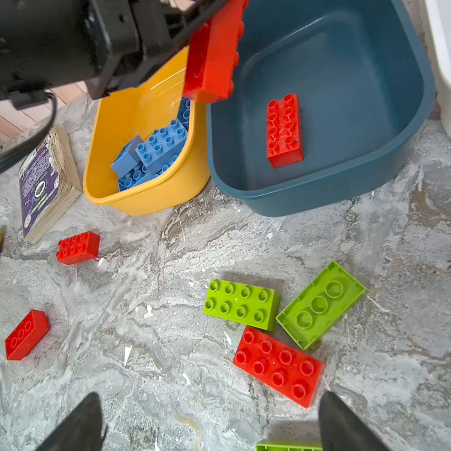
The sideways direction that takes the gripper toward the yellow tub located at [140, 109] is left.
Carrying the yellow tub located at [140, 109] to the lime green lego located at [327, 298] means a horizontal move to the right in the frame.
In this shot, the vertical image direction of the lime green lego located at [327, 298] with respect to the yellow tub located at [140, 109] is down.
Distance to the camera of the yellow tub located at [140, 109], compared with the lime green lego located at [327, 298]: farther.
